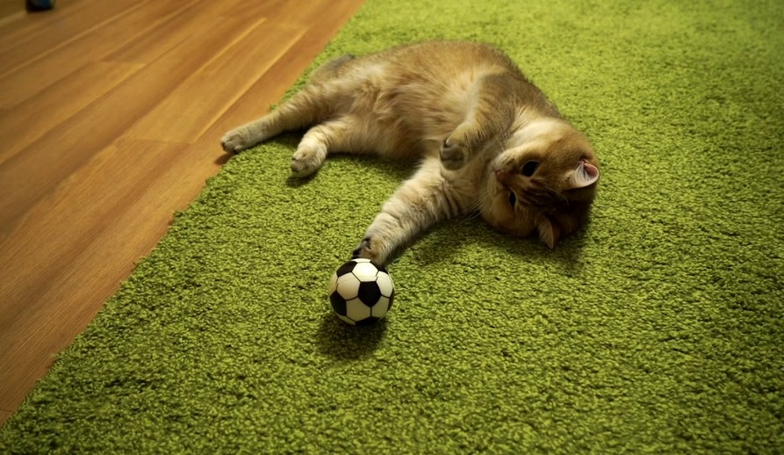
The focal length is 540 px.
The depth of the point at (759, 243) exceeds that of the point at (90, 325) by 2.9 inches.
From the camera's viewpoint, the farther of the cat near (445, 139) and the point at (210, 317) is the cat near (445, 139).
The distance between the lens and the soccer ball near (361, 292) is 17.9 inches.
